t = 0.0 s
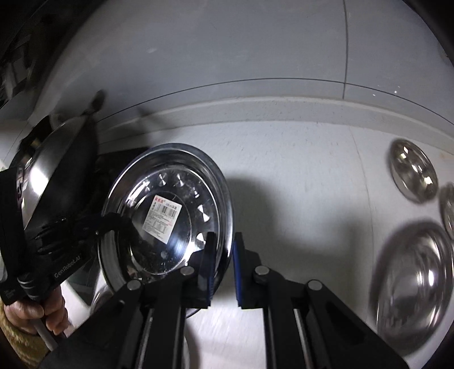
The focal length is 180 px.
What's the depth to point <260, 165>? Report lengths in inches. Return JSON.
{"answer_in": 10.6}
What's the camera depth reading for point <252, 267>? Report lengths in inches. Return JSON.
{"answer_in": 3.5}
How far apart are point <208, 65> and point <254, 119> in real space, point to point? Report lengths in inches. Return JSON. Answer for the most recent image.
{"answer_in": 5.6}
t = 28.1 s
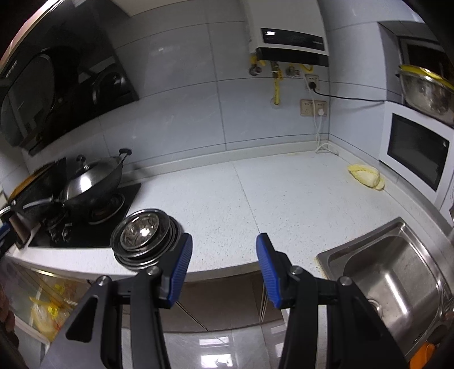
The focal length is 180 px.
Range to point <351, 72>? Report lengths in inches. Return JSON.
{"answer_in": 18.7}
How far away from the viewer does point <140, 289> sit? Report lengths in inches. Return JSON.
{"answer_in": 2.4}
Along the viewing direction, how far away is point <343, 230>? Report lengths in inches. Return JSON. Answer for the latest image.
{"answer_in": 15.0}
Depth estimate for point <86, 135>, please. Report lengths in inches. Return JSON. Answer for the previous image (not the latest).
{"answer_in": 8.8}
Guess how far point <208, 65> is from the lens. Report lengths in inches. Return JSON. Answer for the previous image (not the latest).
{"answer_in": 10.1}
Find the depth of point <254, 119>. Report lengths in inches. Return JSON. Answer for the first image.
{"answer_in": 12.9}
